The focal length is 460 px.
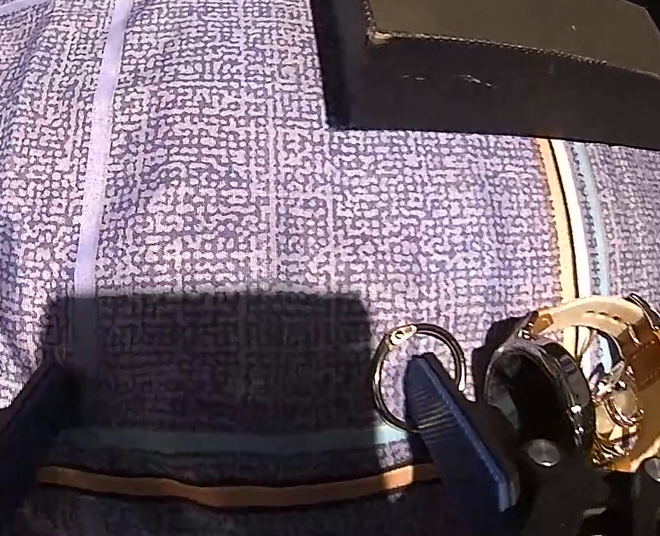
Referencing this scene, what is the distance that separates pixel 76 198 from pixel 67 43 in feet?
0.203

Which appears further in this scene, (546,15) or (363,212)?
(546,15)

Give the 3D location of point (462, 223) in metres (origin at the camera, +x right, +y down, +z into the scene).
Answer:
(0.040, -0.013, 0.132)

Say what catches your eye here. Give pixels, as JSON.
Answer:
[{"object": "silver ring", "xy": [381, 354]}]

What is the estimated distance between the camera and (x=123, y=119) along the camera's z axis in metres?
0.121

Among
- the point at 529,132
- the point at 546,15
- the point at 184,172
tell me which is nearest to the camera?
the point at 184,172

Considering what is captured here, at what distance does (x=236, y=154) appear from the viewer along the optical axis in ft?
0.408

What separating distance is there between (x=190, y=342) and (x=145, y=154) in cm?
5.5

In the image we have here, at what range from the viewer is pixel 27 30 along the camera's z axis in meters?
0.124

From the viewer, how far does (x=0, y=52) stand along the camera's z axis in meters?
0.119

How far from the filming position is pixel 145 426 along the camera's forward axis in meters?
0.100

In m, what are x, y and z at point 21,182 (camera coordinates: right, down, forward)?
(-0.090, -0.025, 0.110)

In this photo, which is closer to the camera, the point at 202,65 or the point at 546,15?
the point at 202,65

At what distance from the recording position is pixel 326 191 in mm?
127

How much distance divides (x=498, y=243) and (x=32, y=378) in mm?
132

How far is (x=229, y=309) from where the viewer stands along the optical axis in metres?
0.113

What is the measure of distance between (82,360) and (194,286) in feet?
0.117

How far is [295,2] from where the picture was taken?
0.143 m
